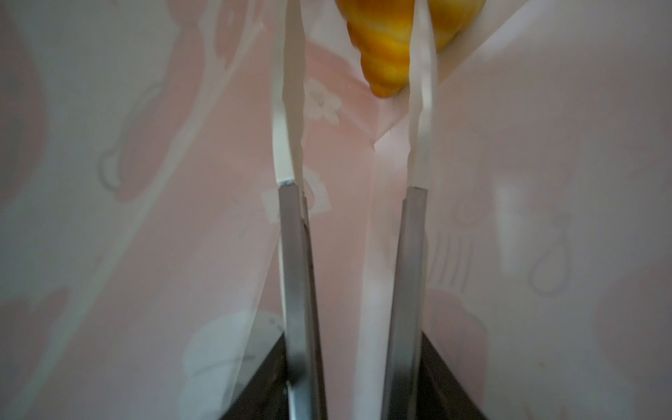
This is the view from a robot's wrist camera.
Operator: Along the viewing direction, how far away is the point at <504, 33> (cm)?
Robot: about 13 cm
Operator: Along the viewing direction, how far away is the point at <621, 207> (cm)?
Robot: about 9 cm
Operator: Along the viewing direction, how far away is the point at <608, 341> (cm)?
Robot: about 10 cm
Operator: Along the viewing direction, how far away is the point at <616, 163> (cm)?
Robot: about 9 cm
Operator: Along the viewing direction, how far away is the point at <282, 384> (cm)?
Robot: about 7 cm
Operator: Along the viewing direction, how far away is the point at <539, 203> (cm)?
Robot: about 12 cm
